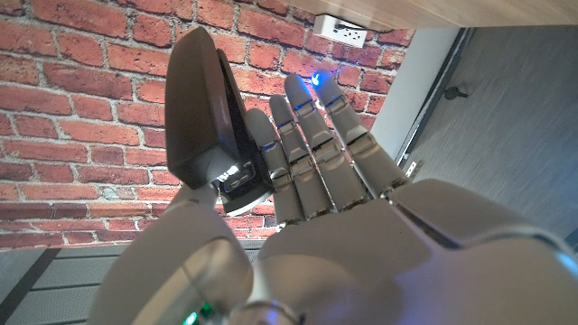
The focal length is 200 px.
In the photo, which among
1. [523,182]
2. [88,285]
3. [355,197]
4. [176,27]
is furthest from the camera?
[88,285]

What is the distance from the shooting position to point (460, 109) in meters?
1.378

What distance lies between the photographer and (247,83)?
593 mm

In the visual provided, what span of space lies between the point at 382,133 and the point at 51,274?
2483 millimetres

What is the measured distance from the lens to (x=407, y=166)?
5.810 feet

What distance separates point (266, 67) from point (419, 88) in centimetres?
154.8

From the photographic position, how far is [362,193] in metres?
0.100

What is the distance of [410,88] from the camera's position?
1591mm

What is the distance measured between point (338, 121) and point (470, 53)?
6.138ft

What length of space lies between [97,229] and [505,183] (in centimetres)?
194.5

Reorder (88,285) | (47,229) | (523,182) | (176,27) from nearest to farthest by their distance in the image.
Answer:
(176,27) < (47,229) < (523,182) < (88,285)

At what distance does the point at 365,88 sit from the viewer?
2.286ft

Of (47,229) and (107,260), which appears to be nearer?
(47,229)

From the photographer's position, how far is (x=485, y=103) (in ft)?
4.053

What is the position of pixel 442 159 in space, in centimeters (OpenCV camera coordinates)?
(115.3, -5.3, 146.1)

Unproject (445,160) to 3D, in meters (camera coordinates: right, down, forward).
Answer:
(1.157, -0.046, 1.442)

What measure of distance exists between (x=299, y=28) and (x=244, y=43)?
0.162m

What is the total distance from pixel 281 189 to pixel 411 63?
71.81 inches

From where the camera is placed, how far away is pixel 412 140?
173.8 cm

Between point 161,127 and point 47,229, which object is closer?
point 161,127

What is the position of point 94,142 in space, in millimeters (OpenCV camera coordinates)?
(-556, -67, 588)

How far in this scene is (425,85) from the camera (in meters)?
1.592

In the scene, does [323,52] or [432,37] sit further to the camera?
[432,37]
